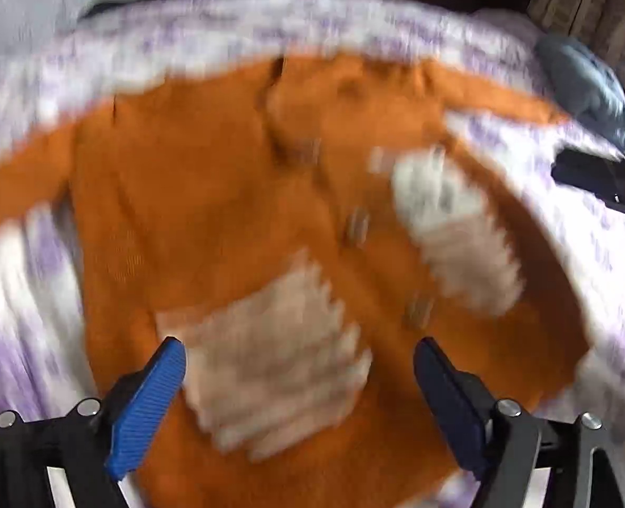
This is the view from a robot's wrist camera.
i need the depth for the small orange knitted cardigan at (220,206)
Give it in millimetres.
Its depth is about 176 mm.
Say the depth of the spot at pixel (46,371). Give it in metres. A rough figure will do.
Somewhere near 0.12 m.
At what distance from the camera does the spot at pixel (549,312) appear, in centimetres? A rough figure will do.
About 17 cm.
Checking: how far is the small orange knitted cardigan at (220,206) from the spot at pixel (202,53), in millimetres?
Just about 270 mm.
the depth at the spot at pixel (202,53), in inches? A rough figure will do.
Maybe 13 in.
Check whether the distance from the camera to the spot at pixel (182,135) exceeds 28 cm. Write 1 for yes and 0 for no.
0
